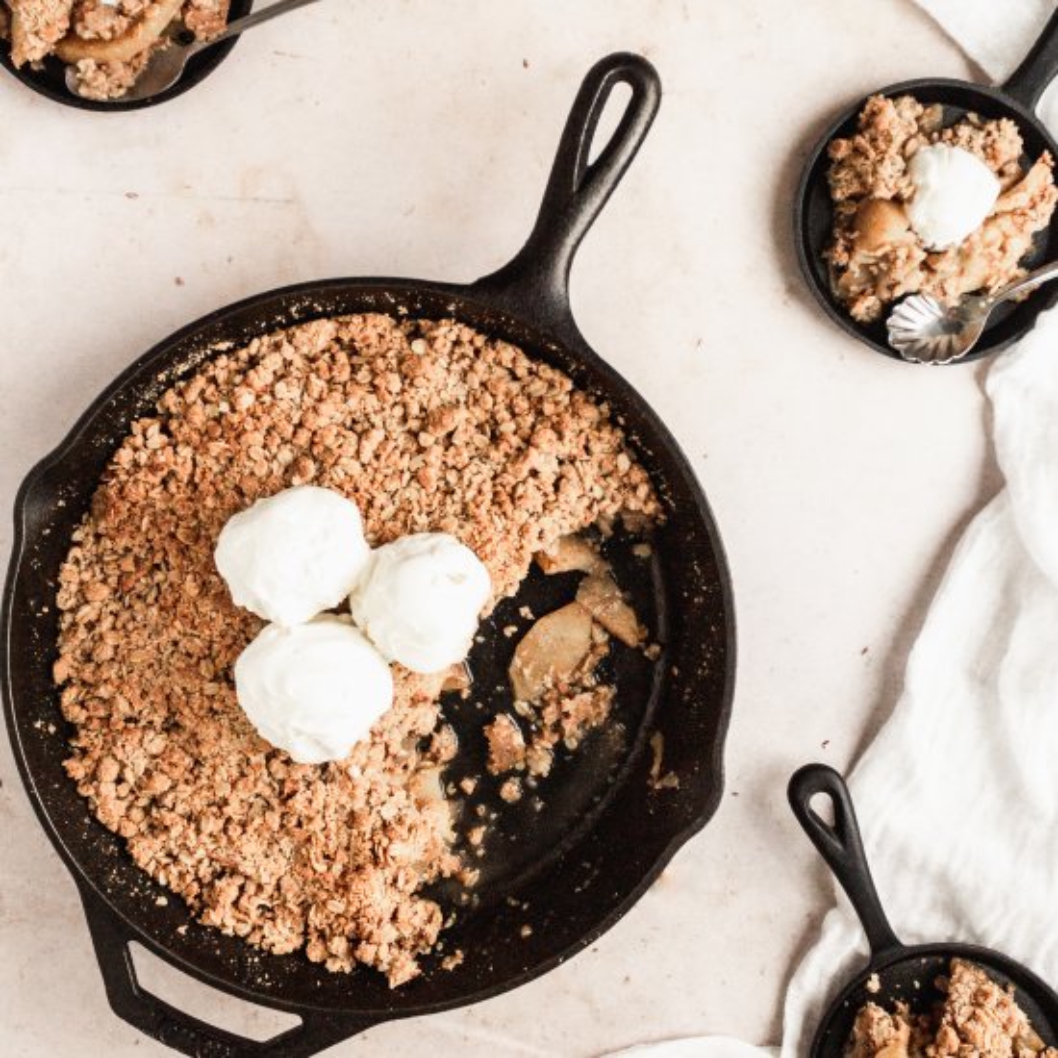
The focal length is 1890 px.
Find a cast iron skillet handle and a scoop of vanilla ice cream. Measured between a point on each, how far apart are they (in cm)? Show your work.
Cast iron skillet handle: at (576, 191), depth ≈ 77.0 cm
Scoop of vanilla ice cream: at (312, 687), depth ≈ 77.6 cm
Offset in the image plane ≈ 22.9 cm
Depth offset = 77.6 - 77.0 = 0.6 cm
Total distance = sqrt(offset in the image plane^2 + depth offset^2) = sqrt(22.9^2 + 0.6^2) = 22.9 cm
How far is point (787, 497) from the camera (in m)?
0.874
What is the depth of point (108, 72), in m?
0.825
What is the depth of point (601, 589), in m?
0.859
